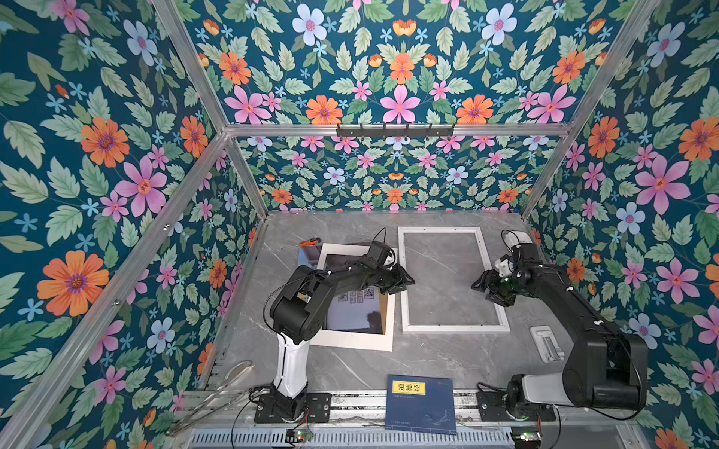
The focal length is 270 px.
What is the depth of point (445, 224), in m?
1.183
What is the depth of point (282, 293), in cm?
54.9
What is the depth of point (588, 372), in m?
0.426
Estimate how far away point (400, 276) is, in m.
0.850
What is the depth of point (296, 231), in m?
1.164
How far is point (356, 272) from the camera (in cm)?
69.8
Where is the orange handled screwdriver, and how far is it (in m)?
(313, 241), 1.098 m
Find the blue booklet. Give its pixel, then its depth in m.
(415, 403), 0.754 m
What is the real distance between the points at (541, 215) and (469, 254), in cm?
37.9
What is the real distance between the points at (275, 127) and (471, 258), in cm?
85.0
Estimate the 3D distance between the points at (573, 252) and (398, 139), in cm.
73.7
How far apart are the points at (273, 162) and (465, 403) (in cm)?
103.2
